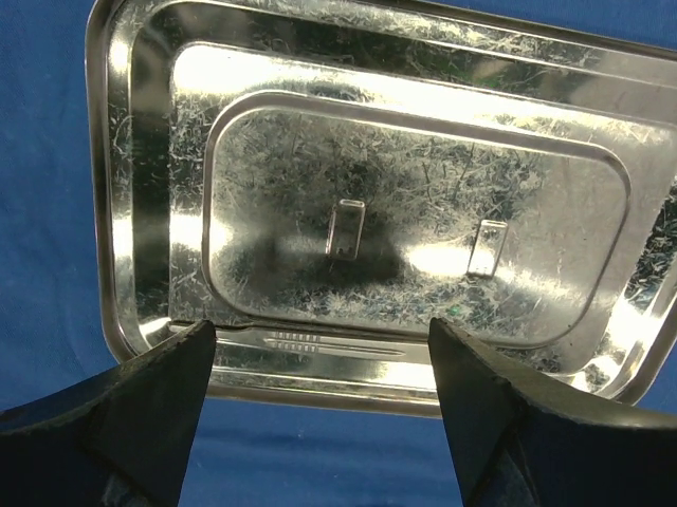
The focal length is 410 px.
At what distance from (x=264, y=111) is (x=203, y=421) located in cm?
14.8

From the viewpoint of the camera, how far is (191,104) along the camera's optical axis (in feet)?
0.48

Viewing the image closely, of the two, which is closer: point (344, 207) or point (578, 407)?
point (578, 407)

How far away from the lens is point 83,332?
0.18 m

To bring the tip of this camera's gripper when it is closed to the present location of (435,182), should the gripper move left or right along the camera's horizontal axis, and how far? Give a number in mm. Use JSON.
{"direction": "right", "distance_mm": 43}

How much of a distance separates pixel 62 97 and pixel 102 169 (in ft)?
0.09

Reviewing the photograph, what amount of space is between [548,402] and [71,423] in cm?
8.3

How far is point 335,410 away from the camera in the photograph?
201 mm

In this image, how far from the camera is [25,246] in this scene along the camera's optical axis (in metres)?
0.16

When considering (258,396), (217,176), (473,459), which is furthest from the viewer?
(258,396)

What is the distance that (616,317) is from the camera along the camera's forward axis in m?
0.19

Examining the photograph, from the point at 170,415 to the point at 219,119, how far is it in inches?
3.99

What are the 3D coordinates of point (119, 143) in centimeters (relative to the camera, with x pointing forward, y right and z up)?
(15.0, -8.3, 4.2)

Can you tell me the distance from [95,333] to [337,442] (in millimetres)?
125

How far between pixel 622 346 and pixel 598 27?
0.455 ft

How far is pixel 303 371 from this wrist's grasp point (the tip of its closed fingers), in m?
0.05

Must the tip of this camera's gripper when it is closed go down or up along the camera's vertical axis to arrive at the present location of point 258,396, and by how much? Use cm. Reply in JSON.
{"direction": "down", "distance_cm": 4.1}

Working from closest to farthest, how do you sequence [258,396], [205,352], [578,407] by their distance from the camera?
[578,407] → [205,352] → [258,396]

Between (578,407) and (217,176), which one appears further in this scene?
(217,176)

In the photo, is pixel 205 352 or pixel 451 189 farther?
pixel 451 189

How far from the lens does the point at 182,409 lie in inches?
4.56

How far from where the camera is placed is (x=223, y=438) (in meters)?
0.20

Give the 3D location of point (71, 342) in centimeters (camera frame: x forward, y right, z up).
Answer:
(18.1, -12.2, -3.8)

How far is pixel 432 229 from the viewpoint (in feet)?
0.56

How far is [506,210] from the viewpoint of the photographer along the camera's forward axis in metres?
0.17

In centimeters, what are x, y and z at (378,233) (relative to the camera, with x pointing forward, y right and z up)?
(16.9, 1.3, 0.9)

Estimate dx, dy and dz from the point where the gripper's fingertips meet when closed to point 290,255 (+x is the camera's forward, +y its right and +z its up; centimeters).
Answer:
(2.2, -1.5, 2.5)
